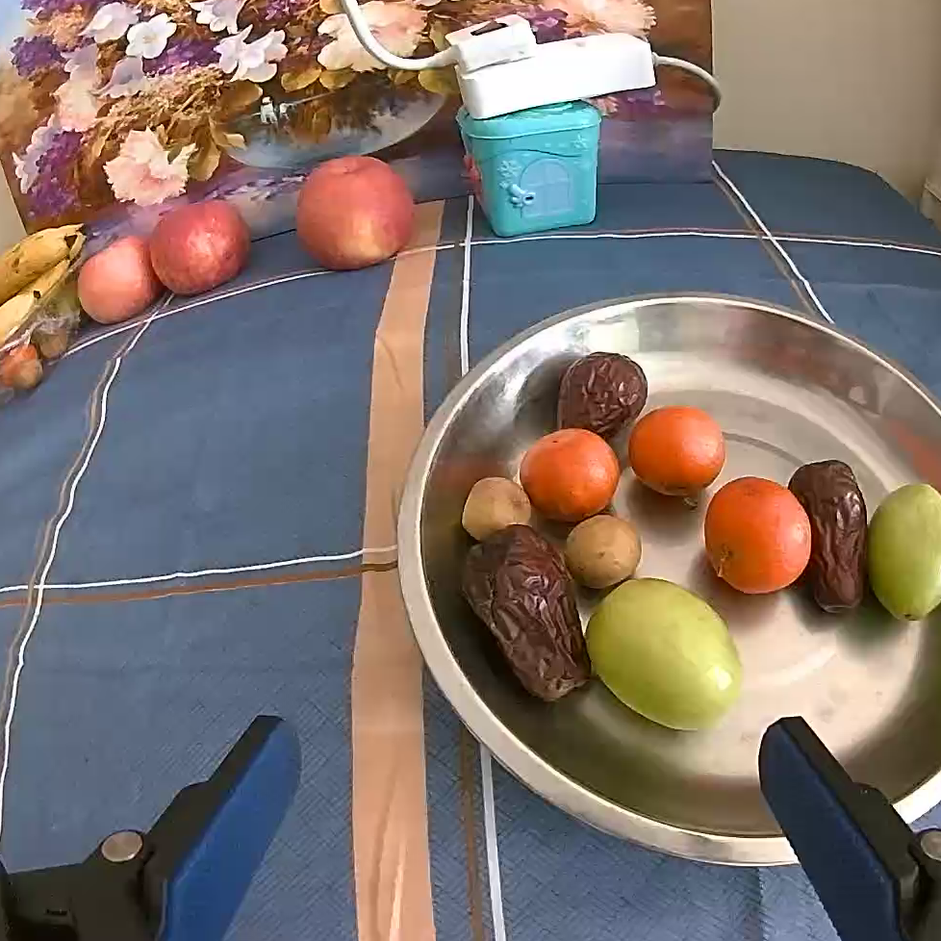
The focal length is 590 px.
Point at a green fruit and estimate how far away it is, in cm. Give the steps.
Position in the image: (664, 654)
Opposite edges: (600, 604), (732, 703)
Size in pixels = √((732 − 600)² + (703 − 604)²) = 165 px
Real size ≈ 4.9 cm
Distance = focal length × real size ÷ size in pixels = 590 × 4.9 ÷ 165 = 17.5 cm
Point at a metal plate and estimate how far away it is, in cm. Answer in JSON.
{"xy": [910, 702], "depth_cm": 17.1}
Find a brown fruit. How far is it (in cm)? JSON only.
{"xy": [825, 490], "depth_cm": 18.6}
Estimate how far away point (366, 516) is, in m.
0.233
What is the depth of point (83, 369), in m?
0.322
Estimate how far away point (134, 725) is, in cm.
19.3
